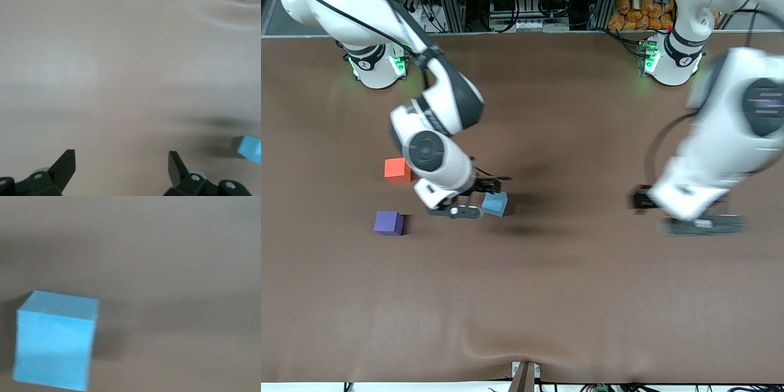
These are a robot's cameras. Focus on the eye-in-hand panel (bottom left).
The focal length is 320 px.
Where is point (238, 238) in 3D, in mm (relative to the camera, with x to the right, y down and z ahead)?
(90, -46, 286)

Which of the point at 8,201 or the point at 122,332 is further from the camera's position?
the point at 122,332

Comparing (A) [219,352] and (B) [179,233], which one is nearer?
(B) [179,233]

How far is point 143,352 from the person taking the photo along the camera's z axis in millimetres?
313

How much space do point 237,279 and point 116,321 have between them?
0.370 feet

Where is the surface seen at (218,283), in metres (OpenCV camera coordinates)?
(0.076, -0.009, 0.297)

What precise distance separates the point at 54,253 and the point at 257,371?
0.22m

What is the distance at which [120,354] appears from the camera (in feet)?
1.02

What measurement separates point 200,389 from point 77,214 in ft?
0.68

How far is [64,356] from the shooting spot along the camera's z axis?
0.760ft

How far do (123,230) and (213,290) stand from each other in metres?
0.10

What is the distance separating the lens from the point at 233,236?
0.29 metres

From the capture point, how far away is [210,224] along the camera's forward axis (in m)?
0.28

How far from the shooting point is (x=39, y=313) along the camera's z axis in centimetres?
22.4

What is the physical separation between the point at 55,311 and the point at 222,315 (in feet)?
0.51

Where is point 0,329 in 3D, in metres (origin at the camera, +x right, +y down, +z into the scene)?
(-0.124, 0.033, 0.293)

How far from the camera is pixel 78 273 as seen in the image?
0.29 meters

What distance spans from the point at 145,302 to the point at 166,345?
48 mm

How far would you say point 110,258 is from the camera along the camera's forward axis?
284 mm

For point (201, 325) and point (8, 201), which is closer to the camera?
point (8, 201)

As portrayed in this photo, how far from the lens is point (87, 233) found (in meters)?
0.28
